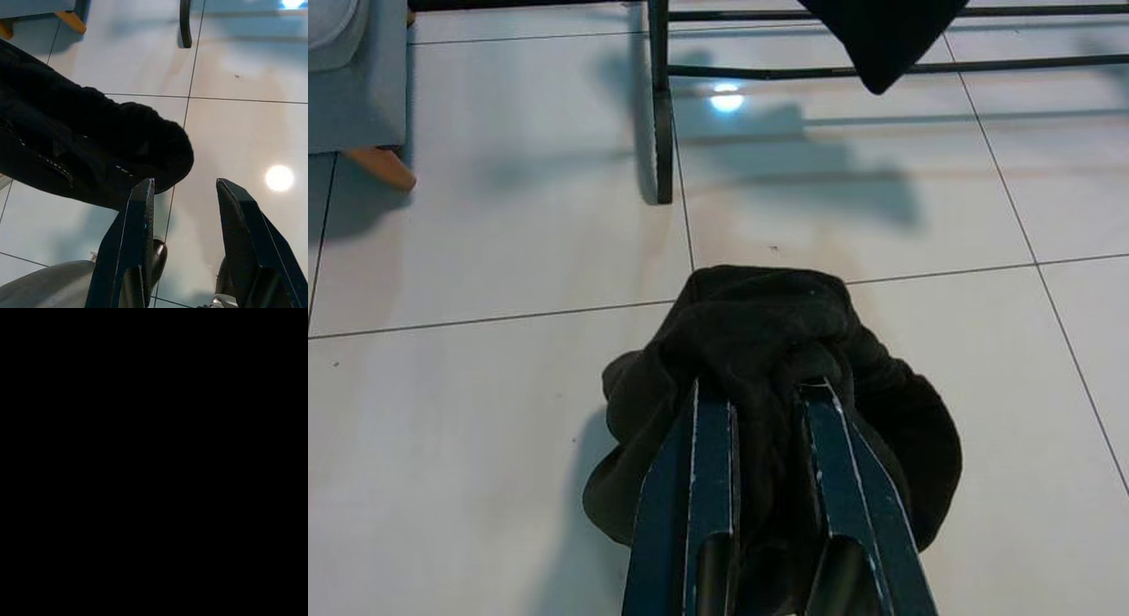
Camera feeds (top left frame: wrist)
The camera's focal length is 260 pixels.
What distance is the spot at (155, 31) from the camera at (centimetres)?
It's roughly 91.3 centimetres from the lens.
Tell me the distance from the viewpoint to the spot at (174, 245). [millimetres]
That's 713 millimetres.
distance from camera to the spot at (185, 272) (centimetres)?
68.9 centimetres.
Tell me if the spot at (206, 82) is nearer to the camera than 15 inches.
No.
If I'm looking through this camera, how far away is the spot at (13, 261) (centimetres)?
Maybe 87.3 centimetres.
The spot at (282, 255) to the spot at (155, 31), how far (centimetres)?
Roughly 96.1 centimetres in a straight line.
